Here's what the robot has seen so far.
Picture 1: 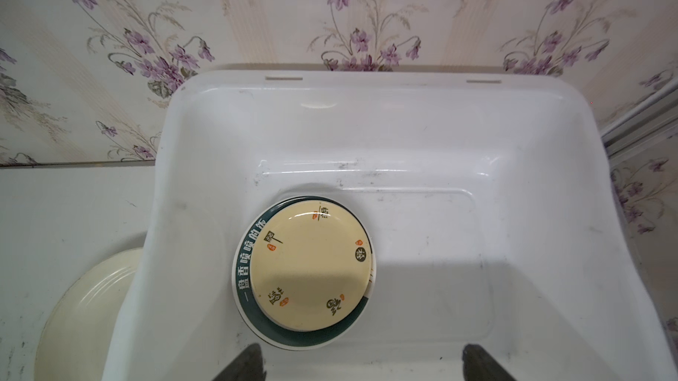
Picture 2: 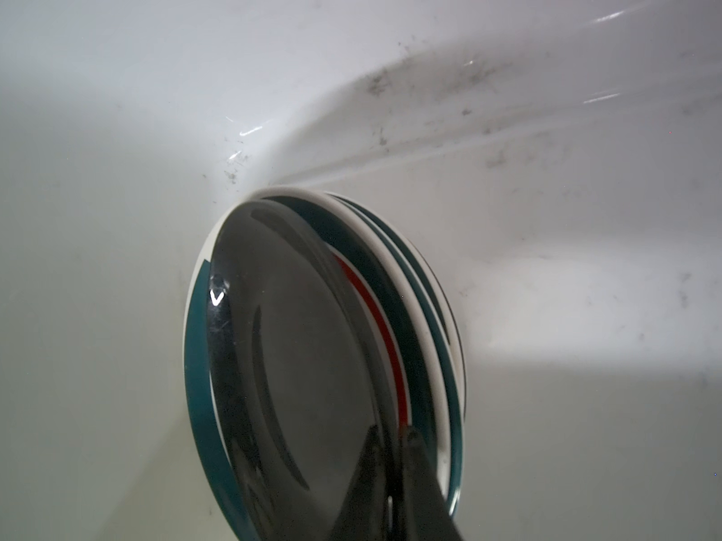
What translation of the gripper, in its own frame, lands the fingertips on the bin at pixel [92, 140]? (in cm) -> 15.3 cm to the left, 7.2 cm up, 10.9 cm forward
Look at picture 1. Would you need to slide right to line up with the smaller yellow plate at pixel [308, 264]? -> no
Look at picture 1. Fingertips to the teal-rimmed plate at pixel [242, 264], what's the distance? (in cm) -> approximately 27.4 cm
